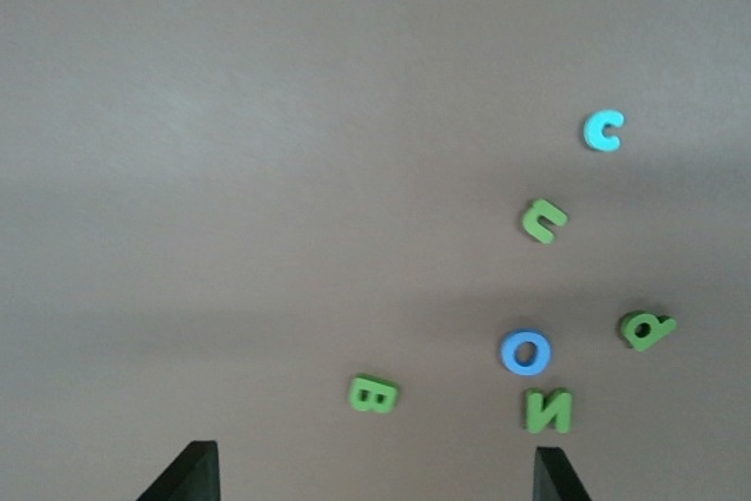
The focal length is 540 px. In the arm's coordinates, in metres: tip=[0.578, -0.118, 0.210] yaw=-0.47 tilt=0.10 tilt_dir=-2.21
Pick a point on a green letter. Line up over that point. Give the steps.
Green letter: pixel (542, 411)
Spot straight below the gripper: (401, 301)
Gap right in the image: about 0.099 m
Gap up in the image: about -0.081 m
Image right, in the arm's axes = (cos(yaw), sin(yaw)) = (cos(-0.47), sin(-0.47)) = (0.892, -0.453)
Image up, in the arm's axes = (-sin(yaw), cos(yaw)) = (0.453, 0.892)
Move = gap right * image right + gap up * image up = 0.099 * (0.892, -0.453) + (-0.081) * (0.453, 0.892) = (0.052, -0.117) m
New position = tip + move = (0.578, -0.118) + (0.052, -0.117) = (0.630, -0.235) m
Distance to move = sqrt(0.052^2 + (-0.117)^2) = 0.128 m
Lined up before moving (within 0.02 m)? 0.128 >= 0.02, so no
